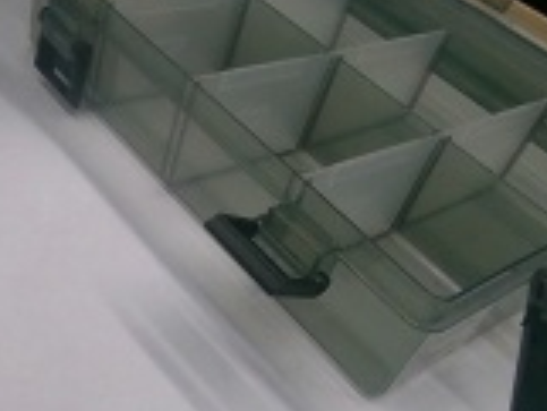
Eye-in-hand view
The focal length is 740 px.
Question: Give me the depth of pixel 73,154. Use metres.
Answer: 0.244 m

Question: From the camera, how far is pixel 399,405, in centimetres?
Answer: 20.4 cm

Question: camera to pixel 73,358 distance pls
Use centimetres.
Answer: 18.1 cm

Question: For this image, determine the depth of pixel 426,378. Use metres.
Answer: 0.215 m

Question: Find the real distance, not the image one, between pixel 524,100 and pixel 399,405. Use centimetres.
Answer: 13.6 cm

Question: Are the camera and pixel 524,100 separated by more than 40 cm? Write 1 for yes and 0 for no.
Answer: 0

